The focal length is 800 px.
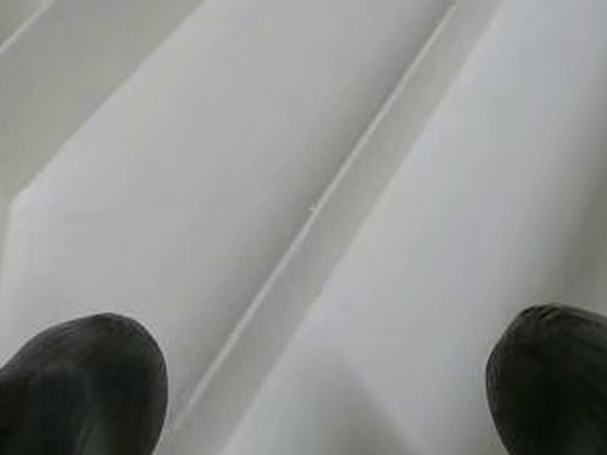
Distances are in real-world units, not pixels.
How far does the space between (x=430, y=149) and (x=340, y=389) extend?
0.065 meters

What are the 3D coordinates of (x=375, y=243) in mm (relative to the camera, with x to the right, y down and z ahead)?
(15, 4, 170)

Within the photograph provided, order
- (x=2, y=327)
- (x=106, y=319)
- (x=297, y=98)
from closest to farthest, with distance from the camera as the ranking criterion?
(x=106, y=319) → (x=2, y=327) → (x=297, y=98)

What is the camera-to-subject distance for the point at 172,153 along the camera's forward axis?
18.3 cm

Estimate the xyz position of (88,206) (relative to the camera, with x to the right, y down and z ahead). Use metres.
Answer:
(-0.047, -0.005, 0.173)

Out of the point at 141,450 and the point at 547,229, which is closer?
the point at 141,450

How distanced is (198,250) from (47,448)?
100 millimetres

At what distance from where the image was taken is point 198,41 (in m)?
0.206

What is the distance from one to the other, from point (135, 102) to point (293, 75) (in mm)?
39

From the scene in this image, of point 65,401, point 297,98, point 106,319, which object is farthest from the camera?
point 297,98

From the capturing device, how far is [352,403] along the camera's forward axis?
0.481 feet

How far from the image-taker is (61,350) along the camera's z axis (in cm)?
8.2

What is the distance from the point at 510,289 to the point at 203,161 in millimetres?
72

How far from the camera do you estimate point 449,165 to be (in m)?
0.183

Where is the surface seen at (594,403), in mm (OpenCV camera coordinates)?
(28, 17, 77)

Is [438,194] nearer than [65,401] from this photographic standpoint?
No

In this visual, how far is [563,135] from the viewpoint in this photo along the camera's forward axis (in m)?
0.187

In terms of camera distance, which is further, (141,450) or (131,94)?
(131,94)

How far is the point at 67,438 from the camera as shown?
2.73 inches

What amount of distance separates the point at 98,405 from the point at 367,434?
75 mm

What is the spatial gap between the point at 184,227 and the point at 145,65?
0.053 meters

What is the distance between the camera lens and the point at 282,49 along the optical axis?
204mm

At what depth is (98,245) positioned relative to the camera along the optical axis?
16.6cm
